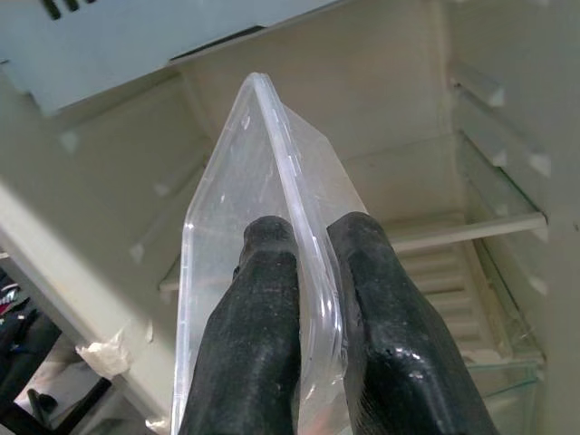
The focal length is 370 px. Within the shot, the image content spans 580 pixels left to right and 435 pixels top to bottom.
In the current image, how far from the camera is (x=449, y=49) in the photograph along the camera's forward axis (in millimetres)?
429

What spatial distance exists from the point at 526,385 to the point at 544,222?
0.19m

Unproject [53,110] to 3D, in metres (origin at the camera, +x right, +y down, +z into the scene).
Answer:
(-0.198, -0.086, 0.303)

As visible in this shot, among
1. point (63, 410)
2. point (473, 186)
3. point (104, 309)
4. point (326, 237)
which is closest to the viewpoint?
point (326, 237)

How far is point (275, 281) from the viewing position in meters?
0.07

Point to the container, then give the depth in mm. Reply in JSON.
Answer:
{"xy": [236, 199], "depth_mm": 188}

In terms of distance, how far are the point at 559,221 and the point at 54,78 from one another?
38.5 centimetres

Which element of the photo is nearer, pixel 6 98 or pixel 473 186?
pixel 6 98

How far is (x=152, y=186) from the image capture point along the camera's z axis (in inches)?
16.97

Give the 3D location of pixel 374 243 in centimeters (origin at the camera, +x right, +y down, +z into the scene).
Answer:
(1.8, 0.7, 7.9)

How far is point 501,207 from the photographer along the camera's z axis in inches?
14.44

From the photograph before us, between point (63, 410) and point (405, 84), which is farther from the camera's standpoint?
point (63, 410)

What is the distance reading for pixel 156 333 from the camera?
1.286 ft

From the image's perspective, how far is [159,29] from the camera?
0.802ft

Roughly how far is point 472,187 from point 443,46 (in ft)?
0.57

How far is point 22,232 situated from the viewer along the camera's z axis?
286 millimetres

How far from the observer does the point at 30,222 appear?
0.961 feet

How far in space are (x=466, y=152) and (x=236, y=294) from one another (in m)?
0.46
